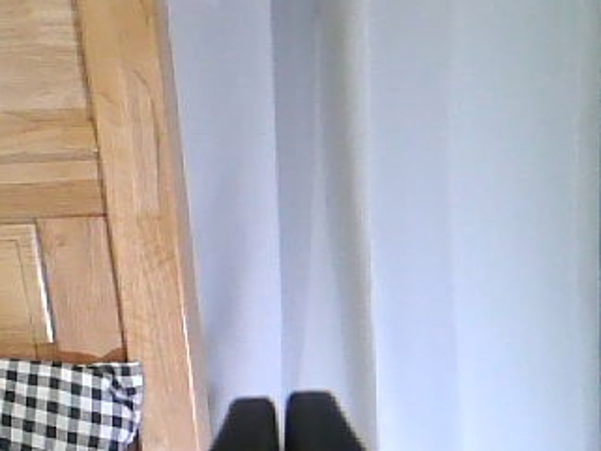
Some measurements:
**Which sits further from the lens, point (390, 378) or point (158, 399)?**
Out of point (158, 399) and point (390, 378), the one further from the camera is point (390, 378).

**Estimate how far from the lens point (334, 113) is.**
The camera sees point (334, 113) at a depth of 92.2 cm.

**From the camera, how far is point (81, 407)?**
The distance between the lens and point (81, 407) is 83.7 cm.

**Tell me the distance from the viewpoint to point (107, 165).**
The z-distance from the camera to point (107, 165) is 76.4 cm.

**Find the distance between point (405, 285) and the camera.**
Point (405, 285) lies at roughly 99.2 cm from the camera.

